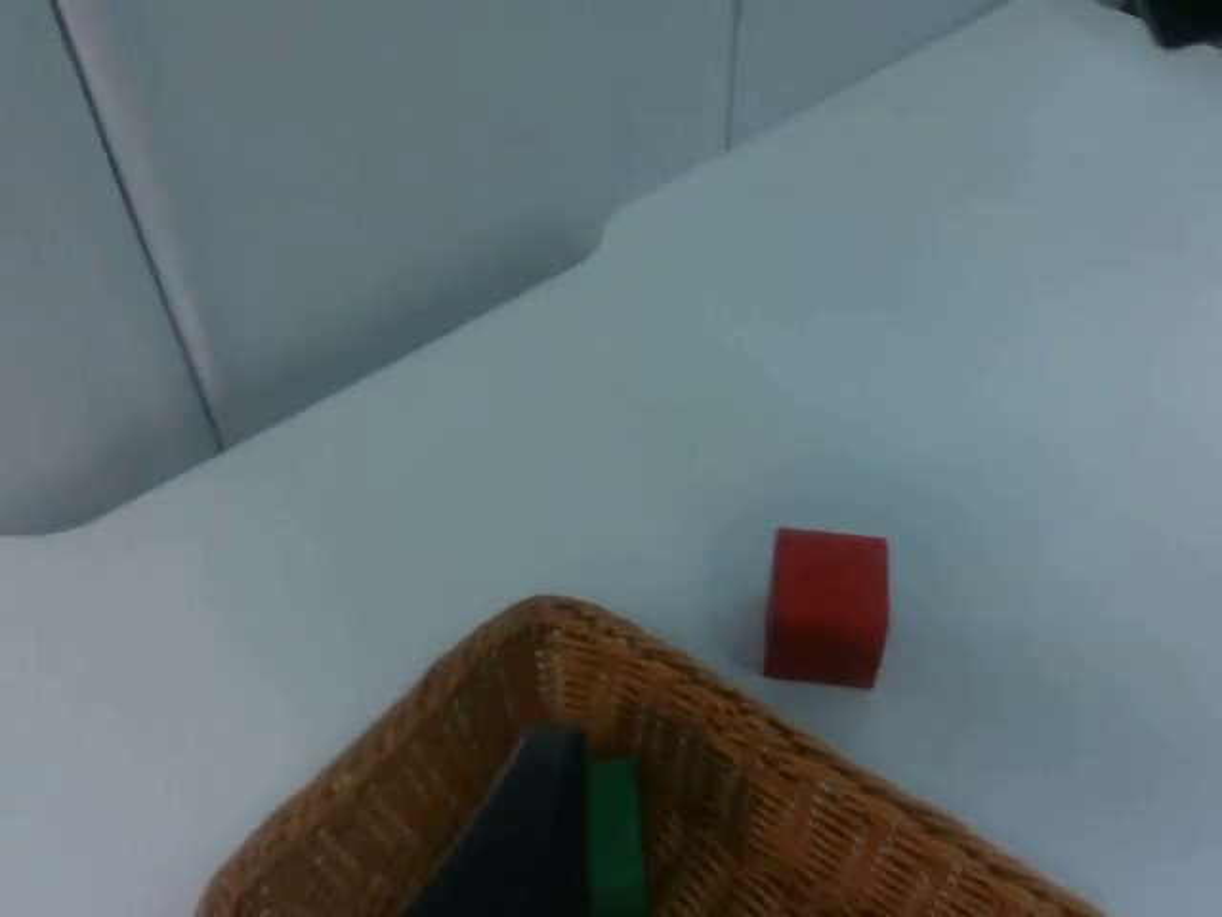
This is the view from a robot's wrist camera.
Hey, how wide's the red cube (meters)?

0.051m

